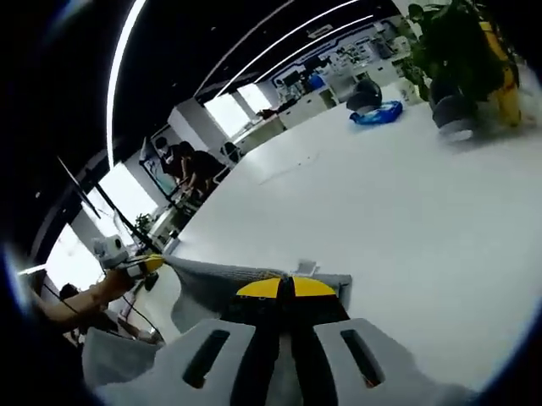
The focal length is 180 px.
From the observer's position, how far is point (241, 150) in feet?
11.212

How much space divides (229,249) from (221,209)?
311mm

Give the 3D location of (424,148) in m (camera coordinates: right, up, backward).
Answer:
(0.270, 0.092, -0.248)

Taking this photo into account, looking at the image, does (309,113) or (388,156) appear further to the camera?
(309,113)

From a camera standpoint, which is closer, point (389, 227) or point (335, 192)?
point (389, 227)

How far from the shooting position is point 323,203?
0.325 m

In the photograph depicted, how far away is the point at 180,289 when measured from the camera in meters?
0.380

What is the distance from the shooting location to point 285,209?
1.285 ft

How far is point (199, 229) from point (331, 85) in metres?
2.630

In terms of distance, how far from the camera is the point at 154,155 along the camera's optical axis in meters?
1.590

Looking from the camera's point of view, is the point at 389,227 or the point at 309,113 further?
the point at 309,113

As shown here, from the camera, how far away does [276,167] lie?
0.647 meters

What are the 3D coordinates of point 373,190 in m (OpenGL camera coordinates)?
(0.152, 0.011, -0.269)

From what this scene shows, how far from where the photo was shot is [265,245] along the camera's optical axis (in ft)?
1.099

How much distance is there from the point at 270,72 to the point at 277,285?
7154 mm

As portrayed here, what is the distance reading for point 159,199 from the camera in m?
3.967

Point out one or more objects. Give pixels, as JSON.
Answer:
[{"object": "towel", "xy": [224, 276]}]

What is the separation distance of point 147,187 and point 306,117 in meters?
4.224
